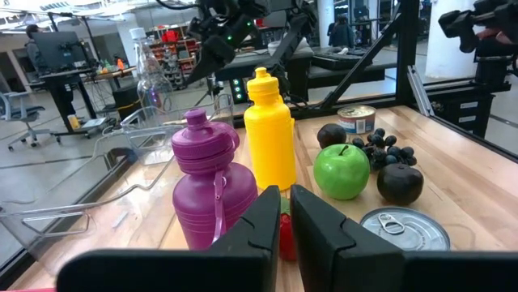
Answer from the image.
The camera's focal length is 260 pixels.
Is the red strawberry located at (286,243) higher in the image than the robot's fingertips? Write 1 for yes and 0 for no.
0.
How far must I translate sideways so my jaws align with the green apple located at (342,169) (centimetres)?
About 10.1 centimetres to the right, I think.
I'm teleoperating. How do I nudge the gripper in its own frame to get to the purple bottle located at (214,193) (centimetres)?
Move the gripper 4.5 centimetres to the left, 4.3 centimetres down and 7.6 centimetres forward.
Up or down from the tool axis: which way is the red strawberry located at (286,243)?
Go down.
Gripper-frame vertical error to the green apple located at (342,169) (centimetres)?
The up/down move of the end effector in its own frame that lines it up with the green apple located at (342,169) is 9.4 centimetres down.
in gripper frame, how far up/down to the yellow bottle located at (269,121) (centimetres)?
Move 3.9 centimetres down.
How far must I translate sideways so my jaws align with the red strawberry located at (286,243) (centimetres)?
About 1.8 centimetres to the right, I think.
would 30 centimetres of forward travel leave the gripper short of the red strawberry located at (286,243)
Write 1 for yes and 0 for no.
0
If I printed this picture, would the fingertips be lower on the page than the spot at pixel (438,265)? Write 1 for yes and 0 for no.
0.
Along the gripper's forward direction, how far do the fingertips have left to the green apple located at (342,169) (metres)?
Looks like 0.232 metres.
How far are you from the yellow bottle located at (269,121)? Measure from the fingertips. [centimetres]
That's about 28.1 centimetres.
